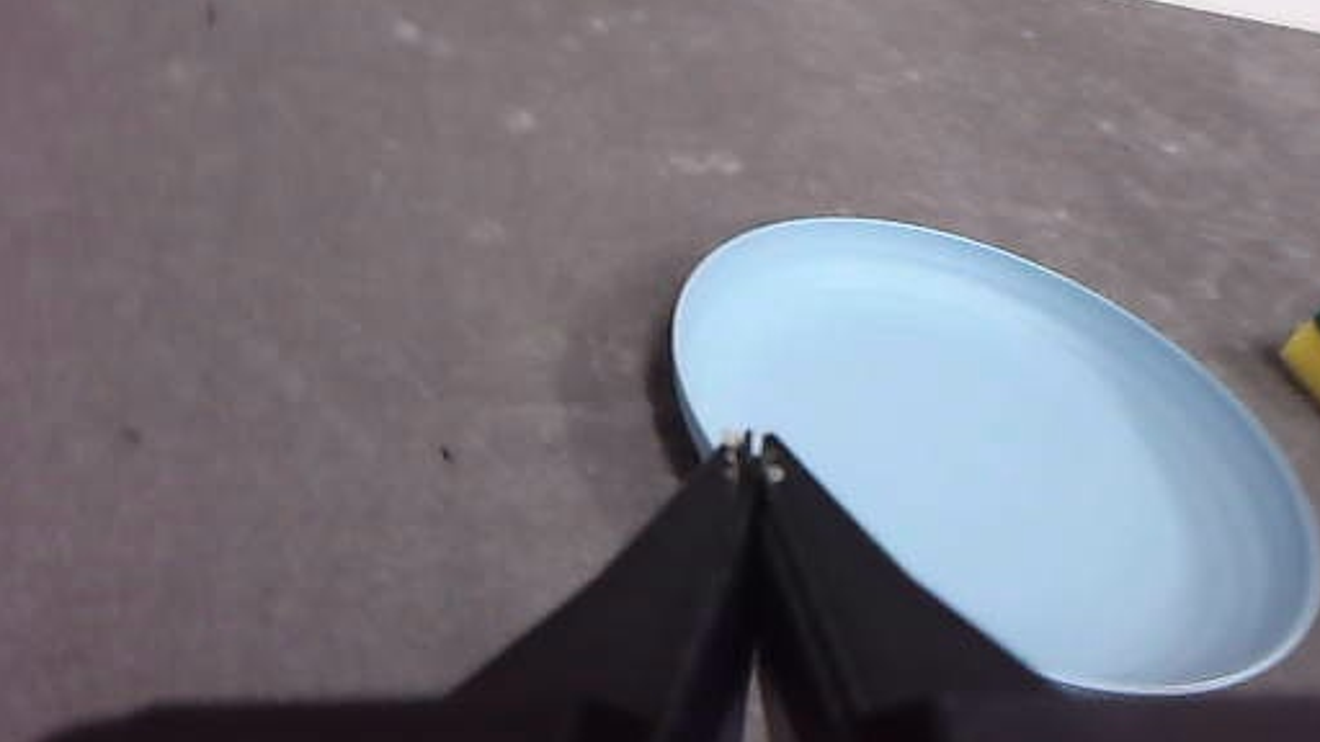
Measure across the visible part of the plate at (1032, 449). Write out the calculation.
Real size ~ 19.6 cm
Edge pixels: (718, 249), (1300, 635)
Apparent size = sqrt((1300 - 718)**2 + (635 - 249)**2) = 698 px
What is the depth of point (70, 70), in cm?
40.0
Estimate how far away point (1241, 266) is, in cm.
56.7
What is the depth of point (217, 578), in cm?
25.4
